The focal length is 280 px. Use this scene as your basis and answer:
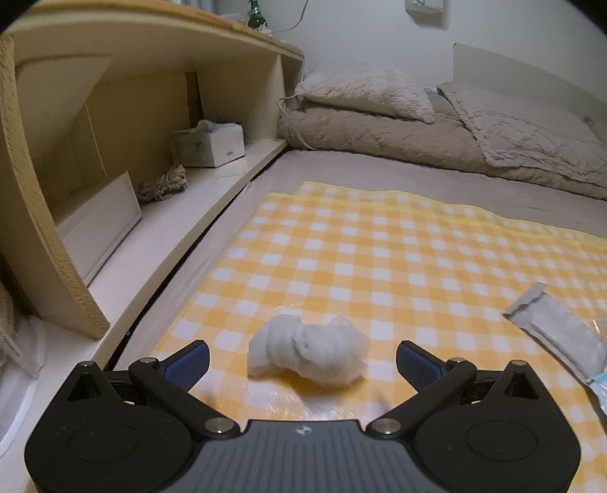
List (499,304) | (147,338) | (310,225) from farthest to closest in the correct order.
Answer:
(310,225), (499,304), (147,338)

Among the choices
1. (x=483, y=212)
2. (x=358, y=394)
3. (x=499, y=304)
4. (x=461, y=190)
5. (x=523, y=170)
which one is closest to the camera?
(x=358, y=394)

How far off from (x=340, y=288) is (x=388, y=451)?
0.723 ft

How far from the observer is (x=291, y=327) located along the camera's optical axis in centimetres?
17.1

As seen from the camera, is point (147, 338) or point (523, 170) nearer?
point (147, 338)

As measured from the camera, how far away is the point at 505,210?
1.427 ft

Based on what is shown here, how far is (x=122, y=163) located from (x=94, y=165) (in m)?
0.15

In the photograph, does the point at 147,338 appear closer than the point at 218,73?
Yes

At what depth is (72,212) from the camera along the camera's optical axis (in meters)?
0.22

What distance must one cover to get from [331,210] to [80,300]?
33.1 cm

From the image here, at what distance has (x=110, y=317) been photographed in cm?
20.5

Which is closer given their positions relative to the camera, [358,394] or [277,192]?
[358,394]

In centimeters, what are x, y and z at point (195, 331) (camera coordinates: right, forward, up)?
(-8.8, 21.8, -4.5)

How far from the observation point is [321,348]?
0.16m

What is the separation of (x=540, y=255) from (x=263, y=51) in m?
0.69

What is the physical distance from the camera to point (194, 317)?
230 mm

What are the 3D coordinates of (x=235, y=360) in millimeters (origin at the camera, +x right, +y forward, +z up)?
(-50, 197, -61)

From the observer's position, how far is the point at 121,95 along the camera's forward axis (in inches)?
14.48

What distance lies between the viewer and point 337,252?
31.5 centimetres

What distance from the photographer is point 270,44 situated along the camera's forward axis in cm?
48.6

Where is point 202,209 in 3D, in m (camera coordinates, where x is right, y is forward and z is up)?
(-0.138, 0.361, 0.092)

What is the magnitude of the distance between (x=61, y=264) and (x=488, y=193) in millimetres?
693

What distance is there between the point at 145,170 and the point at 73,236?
349 mm
